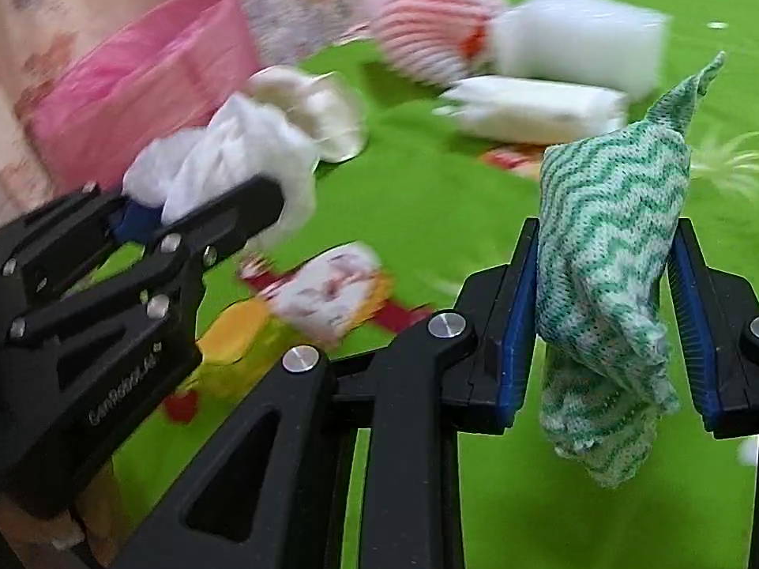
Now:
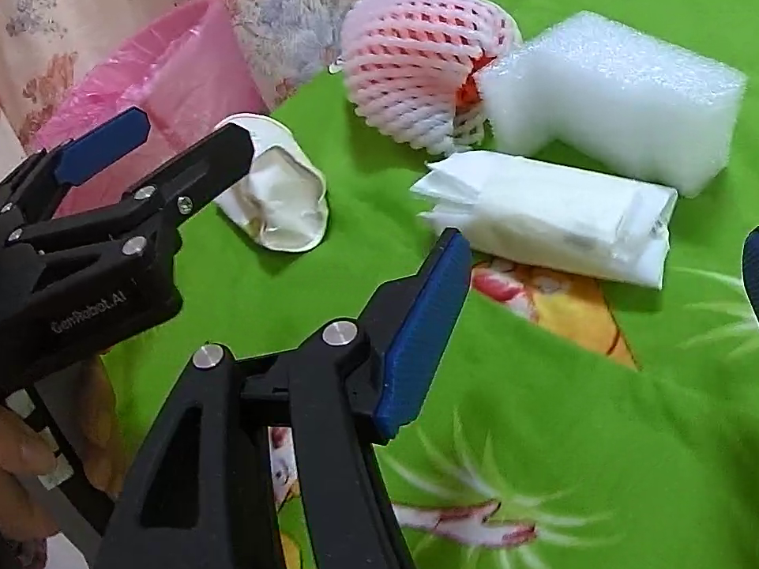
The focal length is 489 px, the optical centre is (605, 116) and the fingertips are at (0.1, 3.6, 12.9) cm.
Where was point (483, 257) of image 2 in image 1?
[492, 145]
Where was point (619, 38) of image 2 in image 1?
out of view
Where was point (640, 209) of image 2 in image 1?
[602, 99]
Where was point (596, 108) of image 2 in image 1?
[570, 44]
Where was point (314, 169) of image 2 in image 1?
[354, 98]
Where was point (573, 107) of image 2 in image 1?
[554, 45]
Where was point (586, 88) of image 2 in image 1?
[564, 30]
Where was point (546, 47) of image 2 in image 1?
[533, 5]
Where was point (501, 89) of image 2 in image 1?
[501, 35]
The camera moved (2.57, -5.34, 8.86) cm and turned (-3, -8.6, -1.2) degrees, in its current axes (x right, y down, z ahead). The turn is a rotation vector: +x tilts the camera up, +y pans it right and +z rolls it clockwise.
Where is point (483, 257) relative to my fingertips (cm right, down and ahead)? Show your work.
Match in image 1: (492, 145)
Lens distortion: small
Without the rotation = (492, 145) rotated by (3, 8.6, 1.2) degrees = (567, 117)
Disparity in y = 117 - 257 = -140 px
Pixels from centre = 117 - 116 = 1 px
Depth = (focal length × move down - pixels from centre × move ahead) / disparity = (489 × (-5.34) - 1 × 8.86) / (-140) = (-2611.26 - 8.86) / (-140) = -2620.12 / (-140) = 18.7 cm
Right of the camera ≈ -4.9 cm
Down from the camera ≈ 5.7 cm
Offset = (right, down, depth) - fingertips = (-4.9, 5.7, 18.7) - (0.1, 3.6, 12.9) = (-5.0, 2.1, 5.8) cm
Would the fingertips close on that exact spot? no
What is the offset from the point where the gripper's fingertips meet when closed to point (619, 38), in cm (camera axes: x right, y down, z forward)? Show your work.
Match in image 1: out of view, so can't triangulate
Depth ≈ 19.2 cm
Right of the camera = (x - centre x) × depth / focal length = (619 - 605) × 19.2 / 489 = 0.5 cm
Down from the camera = (y - centre y) × depth / focal length = (38 - 116) × 19.2 / 489 = -3.1 cm
Offset = (right, down, depth) - fingertips = (0.5, -3.1, 19.2) - (0.1, 3.6, 12.9) = (0.4, -6.7, 6.3) cm
Would the fingertips close on that exact spot? no
